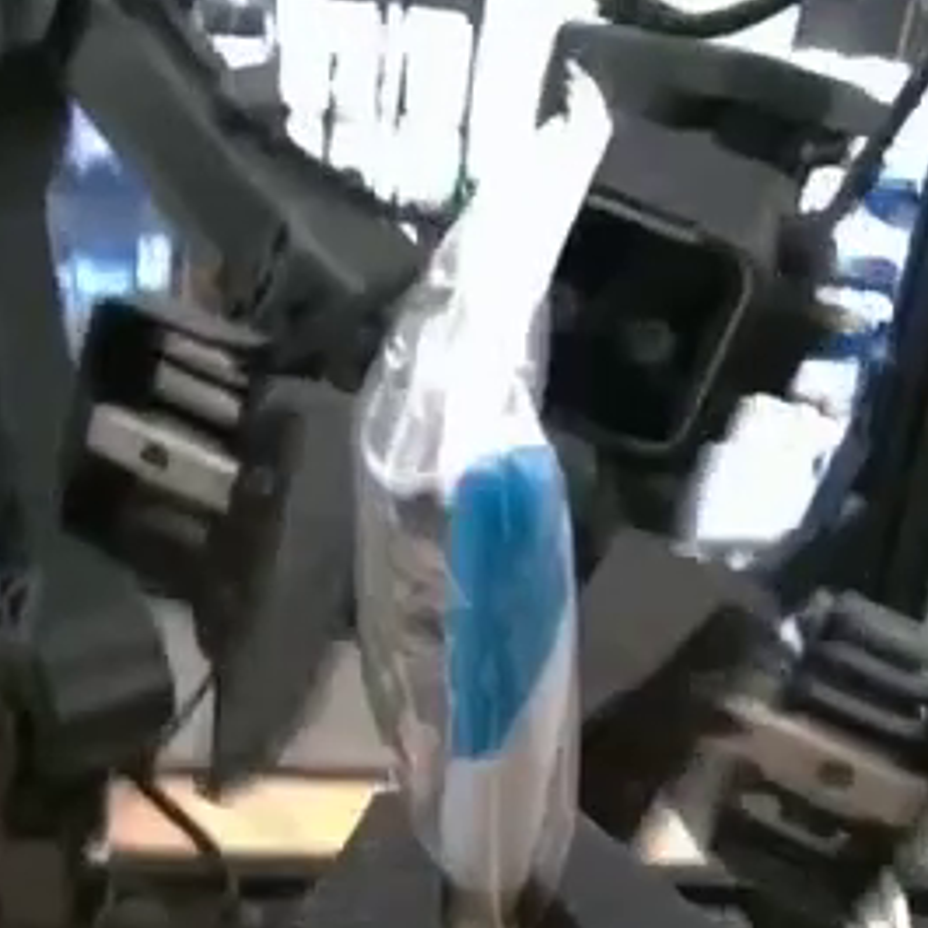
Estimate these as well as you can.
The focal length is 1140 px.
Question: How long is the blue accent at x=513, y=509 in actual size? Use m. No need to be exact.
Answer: approximately 0.02 metres

